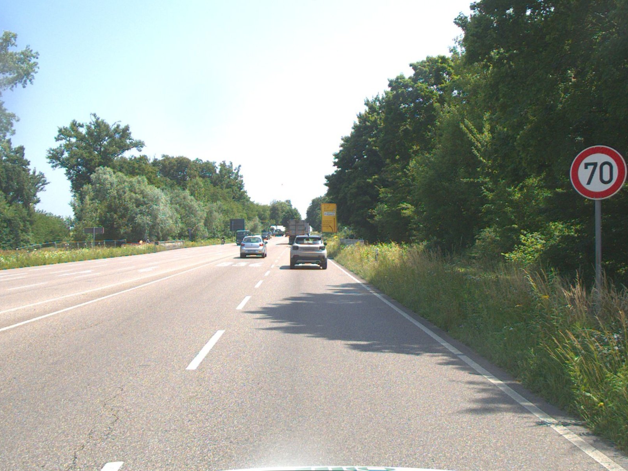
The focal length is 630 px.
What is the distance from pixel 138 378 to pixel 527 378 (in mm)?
4244

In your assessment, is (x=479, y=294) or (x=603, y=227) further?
(x=603, y=227)

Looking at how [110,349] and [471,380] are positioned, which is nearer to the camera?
[471,380]

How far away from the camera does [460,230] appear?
41.7 meters

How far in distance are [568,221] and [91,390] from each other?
2125 cm

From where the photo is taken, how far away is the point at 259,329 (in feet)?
35.3

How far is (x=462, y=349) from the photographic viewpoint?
8884mm

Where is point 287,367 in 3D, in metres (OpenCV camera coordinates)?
(-0.32, 1.52, 7.69)

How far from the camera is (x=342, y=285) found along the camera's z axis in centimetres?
2090

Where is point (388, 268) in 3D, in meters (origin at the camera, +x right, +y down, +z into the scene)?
(2.41, 1.02, 20.52)

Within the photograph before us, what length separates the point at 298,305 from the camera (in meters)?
14.5

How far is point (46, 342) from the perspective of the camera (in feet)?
30.5

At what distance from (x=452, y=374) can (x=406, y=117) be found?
150ft

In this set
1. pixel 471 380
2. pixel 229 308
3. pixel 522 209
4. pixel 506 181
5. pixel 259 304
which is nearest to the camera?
pixel 471 380

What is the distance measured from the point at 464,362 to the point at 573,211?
48.3 ft

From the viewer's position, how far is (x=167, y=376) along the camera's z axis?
23.1ft

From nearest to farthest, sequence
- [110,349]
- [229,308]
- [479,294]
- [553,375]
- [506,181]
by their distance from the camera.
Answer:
[553,375] < [110,349] < [479,294] < [229,308] < [506,181]

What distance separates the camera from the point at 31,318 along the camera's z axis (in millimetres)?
12133

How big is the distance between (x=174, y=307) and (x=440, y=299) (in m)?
5.78

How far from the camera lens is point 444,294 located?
12239mm

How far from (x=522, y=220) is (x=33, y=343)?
84.5ft

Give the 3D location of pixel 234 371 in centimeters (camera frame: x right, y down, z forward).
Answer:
(-93, 150, 738)

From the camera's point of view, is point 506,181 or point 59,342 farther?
point 506,181
